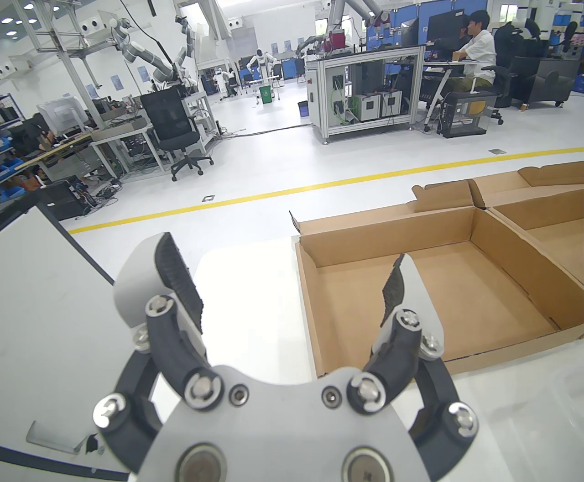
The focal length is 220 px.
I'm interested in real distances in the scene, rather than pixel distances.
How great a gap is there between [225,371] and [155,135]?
4006mm

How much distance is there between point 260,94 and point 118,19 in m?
3.479

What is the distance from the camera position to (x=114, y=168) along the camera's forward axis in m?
3.600

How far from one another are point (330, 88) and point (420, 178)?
167.3 cm

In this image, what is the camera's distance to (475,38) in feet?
6.909

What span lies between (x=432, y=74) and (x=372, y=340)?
3.671 metres

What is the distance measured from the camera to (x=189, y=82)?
3.611 meters

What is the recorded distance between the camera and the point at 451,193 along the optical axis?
0.393 m

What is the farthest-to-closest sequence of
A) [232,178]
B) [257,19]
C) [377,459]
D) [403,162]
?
[257,19]
[232,178]
[403,162]
[377,459]

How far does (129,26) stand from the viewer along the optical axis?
274.2 cm

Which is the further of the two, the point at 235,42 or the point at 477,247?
the point at 235,42

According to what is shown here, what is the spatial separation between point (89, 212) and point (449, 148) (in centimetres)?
449.1

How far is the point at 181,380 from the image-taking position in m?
0.065

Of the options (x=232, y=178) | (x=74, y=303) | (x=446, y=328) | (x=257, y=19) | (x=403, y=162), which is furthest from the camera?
(x=257, y=19)

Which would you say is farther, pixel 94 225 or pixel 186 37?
pixel 186 37

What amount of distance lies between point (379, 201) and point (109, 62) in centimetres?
509.6

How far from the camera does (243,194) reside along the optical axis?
7.634ft

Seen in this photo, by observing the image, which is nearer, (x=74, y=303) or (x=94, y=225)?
(x=74, y=303)

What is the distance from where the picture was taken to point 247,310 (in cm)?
37.4

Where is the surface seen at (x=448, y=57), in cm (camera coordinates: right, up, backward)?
(194.3, 220.5, -235.4)

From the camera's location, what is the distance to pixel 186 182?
285.1cm

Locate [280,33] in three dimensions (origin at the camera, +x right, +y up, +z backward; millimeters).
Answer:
(-92, 4700, -4601)

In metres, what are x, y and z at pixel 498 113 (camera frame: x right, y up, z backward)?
(2.903, 1.763, -2.683)
